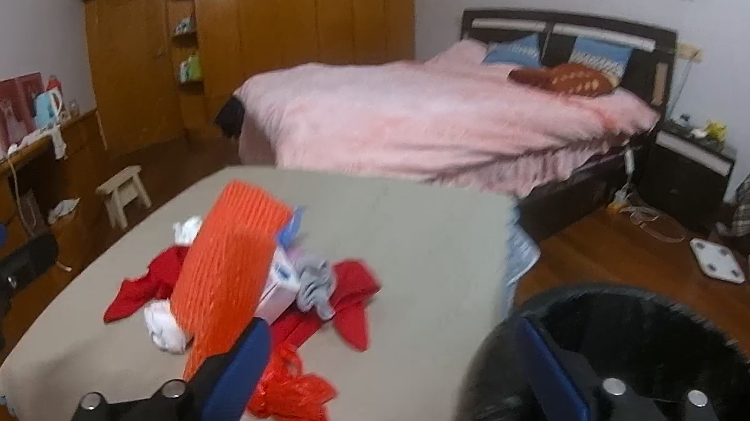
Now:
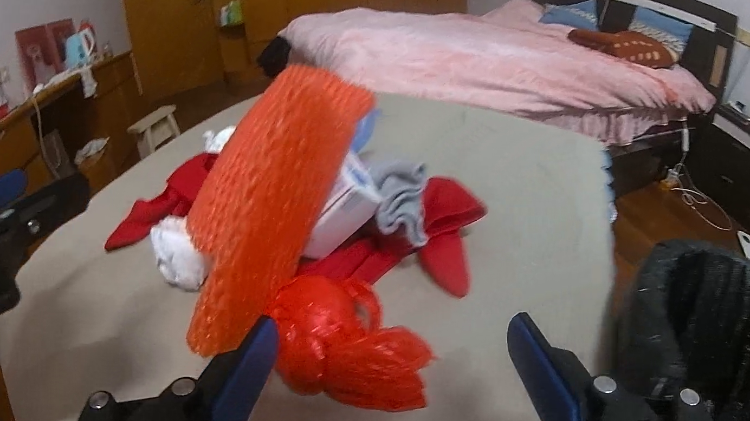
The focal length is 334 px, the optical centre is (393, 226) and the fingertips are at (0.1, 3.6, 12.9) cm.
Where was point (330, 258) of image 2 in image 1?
[270, 328]
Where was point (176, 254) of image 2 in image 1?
[165, 328]
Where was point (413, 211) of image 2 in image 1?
[322, 294]
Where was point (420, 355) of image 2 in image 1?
[323, 391]
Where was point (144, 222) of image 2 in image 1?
[134, 299]
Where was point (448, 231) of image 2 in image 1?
[354, 303]
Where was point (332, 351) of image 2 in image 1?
[269, 390]
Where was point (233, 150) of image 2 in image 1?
[198, 255]
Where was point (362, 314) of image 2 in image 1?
[291, 366]
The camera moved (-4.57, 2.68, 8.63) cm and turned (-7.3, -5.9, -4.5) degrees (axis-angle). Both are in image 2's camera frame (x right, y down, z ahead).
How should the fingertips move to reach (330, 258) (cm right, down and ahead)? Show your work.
Same point in image 1: (270, 328)
Lens distortion: too large to triangulate
Depth ≈ 20.1 cm
Right of the camera = (x - centre x) · depth / focal length = (330 - 393) · 20.1 / 334 = -3.8 cm
Down from the camera = (y - centre y) · depth / focal length = (258 - 226) · 20.1 / 334 = 1.9 cm
From the fingertips = (right, down, depth) - fingertips = (-3.8, 1.9, 20.1) - (0.1, 3.6, 12.9) = (-3.9, -1.7, 7.2) cm
Between the fingers? no
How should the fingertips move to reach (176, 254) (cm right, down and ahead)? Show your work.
Same point in image 1: (165, 328)
Lens distortion: too large to triangulate
Depth ≈ 17.9 cm
Right of the camera ≈ -13.7 cm
Down from the camera ≈ 1.7 cm
From the fingertips = (right, down, depth) - fingertips = (-13.7, 1.7, 17.9) - (0.1, 3.6, 12.9) = (-13.8, -1.9, 5.0) cm
Between the fingers? no
